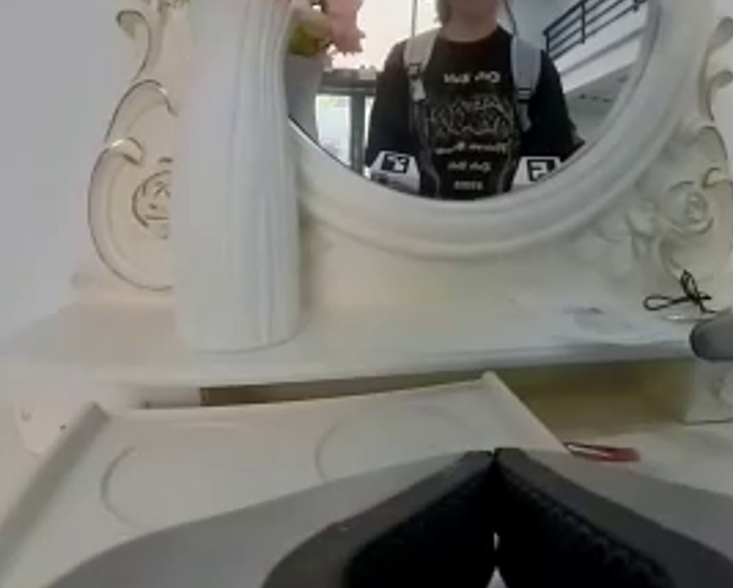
The camera is separated from the spot at column 295, row 6 by 25.9 cm.
The camera sees the spot at column 218, row 157 at a depth of 25.9 cm.
From where the picture was taken, the spot at column 179, row 212 is about 27.4 cm away.
The camera is separated from the spot at column 704, row 237 by 34.1 cm.
Judging by eye, the spot at column 295, row 259 is 30.4 cm from the camera.
Going straight from the spot at column 295, row 6 to the spot at column 597, row 410 covers 41.0 cm.
